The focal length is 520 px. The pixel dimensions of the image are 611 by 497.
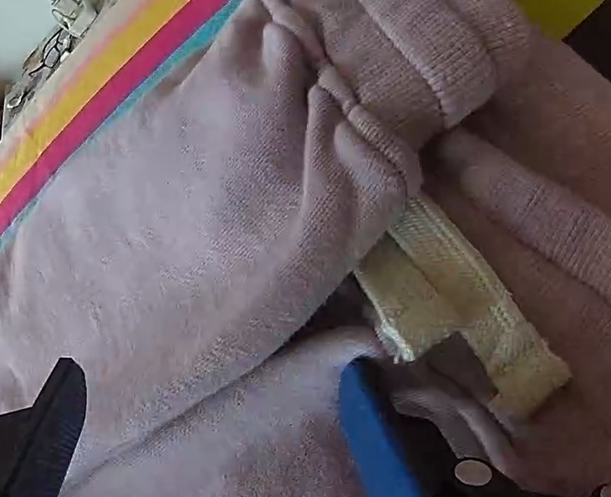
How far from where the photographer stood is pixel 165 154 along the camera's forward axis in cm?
14.1

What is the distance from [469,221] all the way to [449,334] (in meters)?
0.030

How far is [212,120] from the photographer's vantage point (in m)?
0.127

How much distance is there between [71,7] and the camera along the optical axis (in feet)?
3.605

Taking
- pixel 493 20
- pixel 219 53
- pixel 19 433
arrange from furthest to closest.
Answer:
pixel 219 53 → pixel 493 20 → pixel 19 433

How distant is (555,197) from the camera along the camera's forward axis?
108 mm

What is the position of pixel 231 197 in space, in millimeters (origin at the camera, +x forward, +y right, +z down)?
(122, -18, -12)

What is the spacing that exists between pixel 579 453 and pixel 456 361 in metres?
0.037

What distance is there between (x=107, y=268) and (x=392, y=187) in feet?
0.305

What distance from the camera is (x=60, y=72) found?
38.4 cm

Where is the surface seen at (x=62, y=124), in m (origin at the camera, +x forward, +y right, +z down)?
(0.332, -0.171, -0.090)

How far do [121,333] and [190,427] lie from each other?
0.112ft

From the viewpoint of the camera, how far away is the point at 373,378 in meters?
0.102

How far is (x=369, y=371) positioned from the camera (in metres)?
0.105

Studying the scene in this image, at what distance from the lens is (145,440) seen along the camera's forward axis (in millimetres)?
140

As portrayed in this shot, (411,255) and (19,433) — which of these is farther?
(411,255)

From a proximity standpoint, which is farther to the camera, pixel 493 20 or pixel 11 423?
pixel 493 20

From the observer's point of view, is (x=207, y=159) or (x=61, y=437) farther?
(x=207, y=159)

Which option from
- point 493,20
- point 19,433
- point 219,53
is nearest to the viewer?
point 19,433

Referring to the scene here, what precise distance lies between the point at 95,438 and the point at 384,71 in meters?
0.128

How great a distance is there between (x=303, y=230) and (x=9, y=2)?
1.533m

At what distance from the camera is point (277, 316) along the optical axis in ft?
0.374

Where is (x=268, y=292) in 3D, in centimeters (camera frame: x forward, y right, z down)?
(11.2, -0.8, 1.0)
